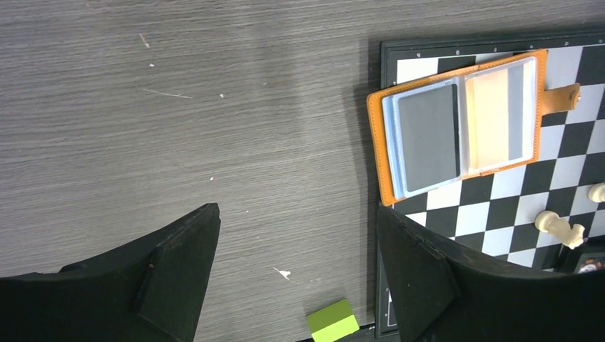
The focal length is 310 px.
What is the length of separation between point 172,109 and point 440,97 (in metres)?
0.219

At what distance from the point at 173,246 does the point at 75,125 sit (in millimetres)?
208

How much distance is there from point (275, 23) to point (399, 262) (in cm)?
20.5

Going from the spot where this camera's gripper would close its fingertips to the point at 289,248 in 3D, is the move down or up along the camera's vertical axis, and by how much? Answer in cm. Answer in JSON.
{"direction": "down", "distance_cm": 5.9}

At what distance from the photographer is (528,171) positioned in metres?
0.310

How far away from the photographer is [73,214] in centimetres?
26.2

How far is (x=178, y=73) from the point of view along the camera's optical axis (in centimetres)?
24.0

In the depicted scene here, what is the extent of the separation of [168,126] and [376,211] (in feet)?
0.691

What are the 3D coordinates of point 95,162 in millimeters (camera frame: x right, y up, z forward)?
(-170, 7, 251)

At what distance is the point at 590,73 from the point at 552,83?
4.0 cm

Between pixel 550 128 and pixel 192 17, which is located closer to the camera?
pixel 192 17

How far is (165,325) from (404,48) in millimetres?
243

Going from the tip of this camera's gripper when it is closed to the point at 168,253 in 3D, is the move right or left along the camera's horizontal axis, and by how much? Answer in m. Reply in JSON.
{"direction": "left", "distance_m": 0.037}

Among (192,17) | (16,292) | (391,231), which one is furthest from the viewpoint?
(192,17)

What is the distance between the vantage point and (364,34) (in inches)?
10.08

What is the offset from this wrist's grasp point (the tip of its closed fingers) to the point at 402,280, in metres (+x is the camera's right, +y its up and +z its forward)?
(0.039, -0.021, -0.039)

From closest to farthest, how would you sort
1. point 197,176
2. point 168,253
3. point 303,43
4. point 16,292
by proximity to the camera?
1. point 16,292
2. point 168,253
3. point 303,43
4. point 197,176

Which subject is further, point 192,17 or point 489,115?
point 489,115

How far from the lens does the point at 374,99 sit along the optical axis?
247 mm

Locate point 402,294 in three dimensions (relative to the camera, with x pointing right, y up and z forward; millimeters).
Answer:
(36, -44, 110)

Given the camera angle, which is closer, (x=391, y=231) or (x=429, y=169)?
(x=391, y=231)

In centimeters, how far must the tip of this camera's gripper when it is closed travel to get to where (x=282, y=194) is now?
14.3

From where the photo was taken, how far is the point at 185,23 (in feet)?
0.755

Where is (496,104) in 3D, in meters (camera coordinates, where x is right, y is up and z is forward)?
(0.167, 0.058, 0.262)

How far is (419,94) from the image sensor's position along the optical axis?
0.249 metres

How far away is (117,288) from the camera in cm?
6.6

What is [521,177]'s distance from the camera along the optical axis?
0.311 m
